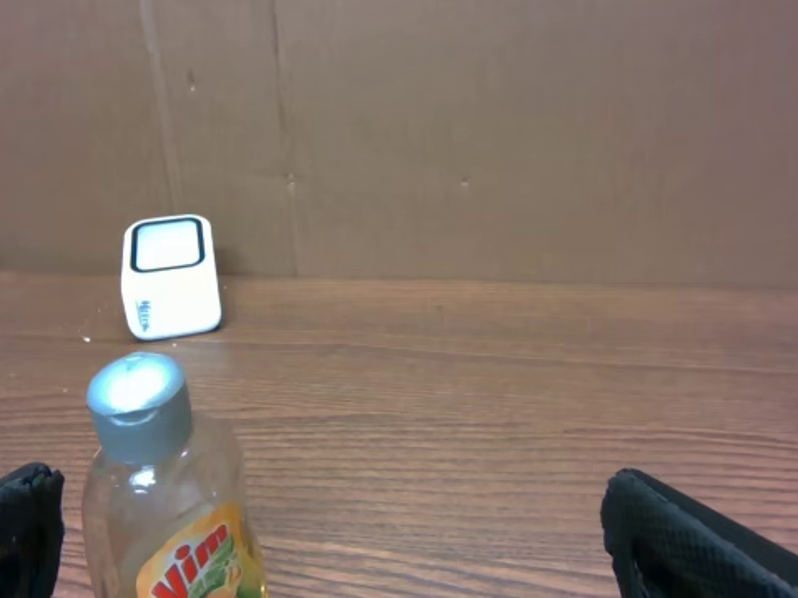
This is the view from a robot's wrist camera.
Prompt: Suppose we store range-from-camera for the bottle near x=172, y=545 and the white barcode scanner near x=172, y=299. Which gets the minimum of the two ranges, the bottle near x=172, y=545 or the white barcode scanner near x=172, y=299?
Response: the bottle

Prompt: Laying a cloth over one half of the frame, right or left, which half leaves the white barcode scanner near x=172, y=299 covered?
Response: left

